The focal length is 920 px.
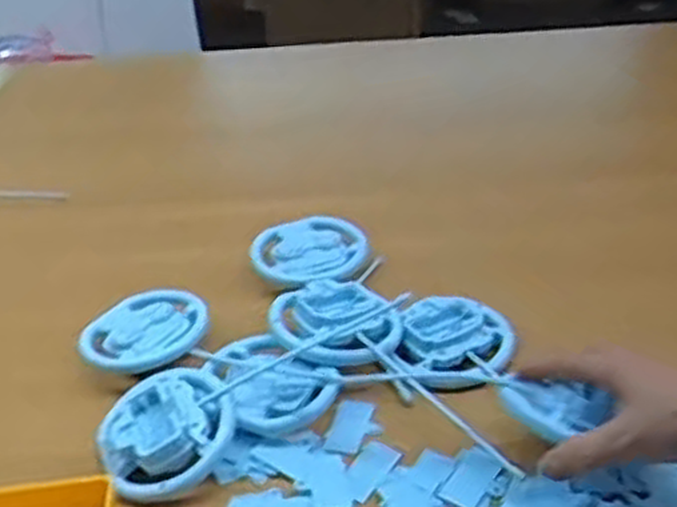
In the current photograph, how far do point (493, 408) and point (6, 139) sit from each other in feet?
2.701

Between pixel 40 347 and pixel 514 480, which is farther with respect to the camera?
pixel 40 347

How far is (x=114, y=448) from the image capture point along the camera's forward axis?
64.7cm

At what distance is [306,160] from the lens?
1.118 meters

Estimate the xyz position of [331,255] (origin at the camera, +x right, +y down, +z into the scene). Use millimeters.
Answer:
(-6, 2, 847)

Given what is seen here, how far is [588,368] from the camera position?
23.19 inches

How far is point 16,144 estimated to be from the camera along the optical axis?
4.003 ft

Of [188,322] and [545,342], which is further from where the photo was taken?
[545,342]

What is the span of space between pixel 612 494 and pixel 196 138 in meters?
0.738

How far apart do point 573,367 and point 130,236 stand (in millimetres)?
491

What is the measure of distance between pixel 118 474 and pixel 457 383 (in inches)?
10.27

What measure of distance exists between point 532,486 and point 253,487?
0.189 meters

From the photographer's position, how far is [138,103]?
1.183 m

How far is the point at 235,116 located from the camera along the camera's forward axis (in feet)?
3.887

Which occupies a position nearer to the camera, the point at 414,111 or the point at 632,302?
the point at 632,302

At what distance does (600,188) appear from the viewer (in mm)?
947

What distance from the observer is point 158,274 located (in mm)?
903

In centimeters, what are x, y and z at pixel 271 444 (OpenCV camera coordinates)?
(-4.8, 13.8, 66.2)

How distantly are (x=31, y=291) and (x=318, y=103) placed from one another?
45.5cm

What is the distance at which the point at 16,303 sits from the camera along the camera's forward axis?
2.710ft

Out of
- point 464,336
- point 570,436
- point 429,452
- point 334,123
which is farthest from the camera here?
point 334,123

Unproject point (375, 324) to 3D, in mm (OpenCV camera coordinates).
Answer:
(30, 57, 735)

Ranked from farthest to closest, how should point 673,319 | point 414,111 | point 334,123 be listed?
1. point 414,111
2. point 334,123
3. point 673,319
